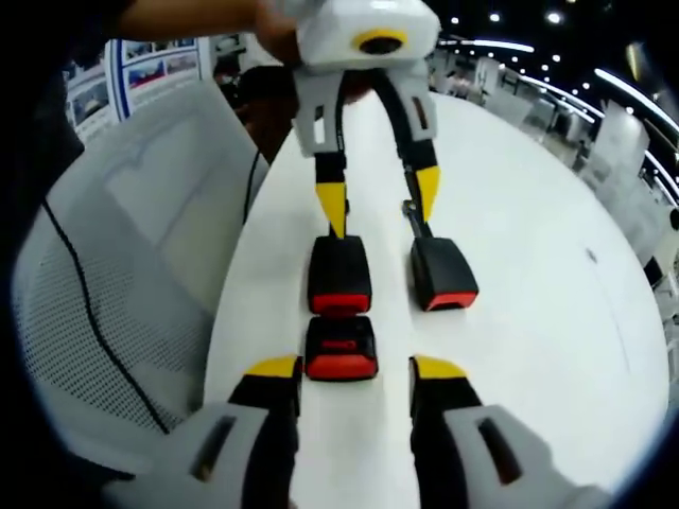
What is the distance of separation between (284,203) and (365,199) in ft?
0.344

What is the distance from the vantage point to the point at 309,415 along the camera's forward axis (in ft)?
0.430

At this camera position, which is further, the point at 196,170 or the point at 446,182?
the point at 446,182

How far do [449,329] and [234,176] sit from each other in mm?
312

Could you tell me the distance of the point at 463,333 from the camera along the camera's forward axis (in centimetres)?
17.2

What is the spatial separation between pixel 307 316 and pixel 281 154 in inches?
12.67

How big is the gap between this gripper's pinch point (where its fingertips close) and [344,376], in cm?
2.2

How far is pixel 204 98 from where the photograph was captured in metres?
0.188

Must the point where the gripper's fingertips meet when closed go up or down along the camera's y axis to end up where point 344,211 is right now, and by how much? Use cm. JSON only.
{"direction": "up", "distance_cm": 9.6}

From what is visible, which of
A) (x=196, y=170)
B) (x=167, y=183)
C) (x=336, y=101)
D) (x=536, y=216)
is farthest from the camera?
(x=536, y=216)

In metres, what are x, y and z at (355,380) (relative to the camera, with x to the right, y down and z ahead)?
(0.006, 0.087, 0.145)

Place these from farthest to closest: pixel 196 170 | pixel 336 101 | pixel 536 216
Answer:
pixel 536 216 > pixel 196 170 > pixel 336 101

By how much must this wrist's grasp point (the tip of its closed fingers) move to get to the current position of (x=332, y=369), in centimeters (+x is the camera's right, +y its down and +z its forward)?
(-1.4, 1.0, 0.6)

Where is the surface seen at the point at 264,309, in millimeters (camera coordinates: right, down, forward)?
(-73, 44, 184)

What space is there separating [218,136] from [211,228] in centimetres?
12.9

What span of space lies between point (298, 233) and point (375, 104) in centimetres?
71.5

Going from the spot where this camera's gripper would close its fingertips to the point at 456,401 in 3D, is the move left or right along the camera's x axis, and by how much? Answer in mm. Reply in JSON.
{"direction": "right", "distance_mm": 36}

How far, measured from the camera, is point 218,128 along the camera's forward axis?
0.735ft

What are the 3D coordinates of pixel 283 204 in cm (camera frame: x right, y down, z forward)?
(-8.2, -7.1, 27.5)

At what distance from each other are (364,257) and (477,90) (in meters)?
5.158

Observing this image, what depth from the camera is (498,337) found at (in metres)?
0.167

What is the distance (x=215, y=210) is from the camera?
22.3cm

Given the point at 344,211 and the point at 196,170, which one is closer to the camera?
the point at 344,211

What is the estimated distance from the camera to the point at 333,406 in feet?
0.446

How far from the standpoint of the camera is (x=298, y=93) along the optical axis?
118 mm

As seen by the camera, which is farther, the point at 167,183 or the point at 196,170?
the point at 196,170

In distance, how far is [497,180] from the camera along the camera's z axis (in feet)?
1.180
